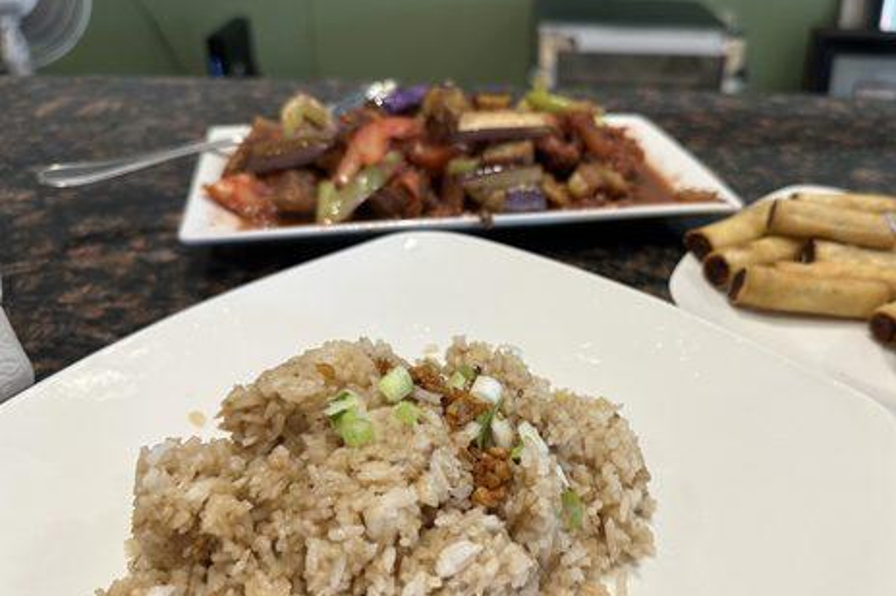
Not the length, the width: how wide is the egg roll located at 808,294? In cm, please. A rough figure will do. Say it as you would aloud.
two centimetres
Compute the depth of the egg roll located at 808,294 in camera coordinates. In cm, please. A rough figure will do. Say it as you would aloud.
fifty-six centimetres
